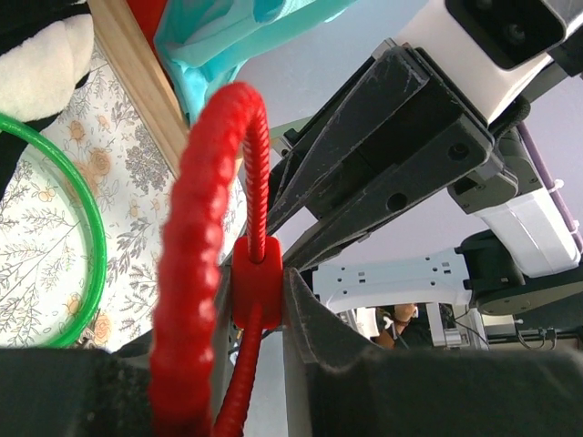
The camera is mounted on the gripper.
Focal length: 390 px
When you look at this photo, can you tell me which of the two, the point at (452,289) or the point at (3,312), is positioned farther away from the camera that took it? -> point at (452,289)
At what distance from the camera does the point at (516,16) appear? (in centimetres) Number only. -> 15.4
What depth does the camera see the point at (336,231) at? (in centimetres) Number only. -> 18.3
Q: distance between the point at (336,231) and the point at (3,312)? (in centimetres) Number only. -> 25.9
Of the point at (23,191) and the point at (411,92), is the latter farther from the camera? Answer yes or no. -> No.
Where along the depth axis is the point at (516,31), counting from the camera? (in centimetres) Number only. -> 15.8
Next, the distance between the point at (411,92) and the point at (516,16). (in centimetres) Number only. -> 4.4
